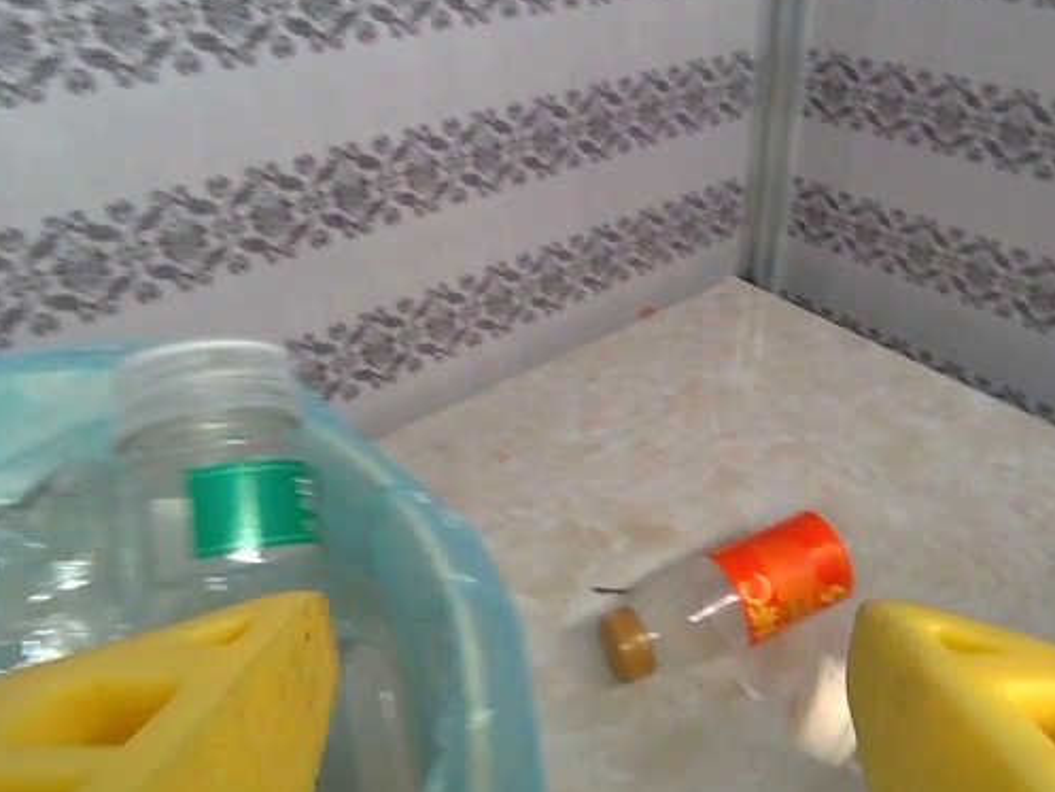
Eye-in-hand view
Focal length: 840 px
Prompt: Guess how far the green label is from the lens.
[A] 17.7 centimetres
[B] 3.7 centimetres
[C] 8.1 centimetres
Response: A

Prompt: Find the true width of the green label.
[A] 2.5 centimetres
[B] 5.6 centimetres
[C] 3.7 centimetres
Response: A

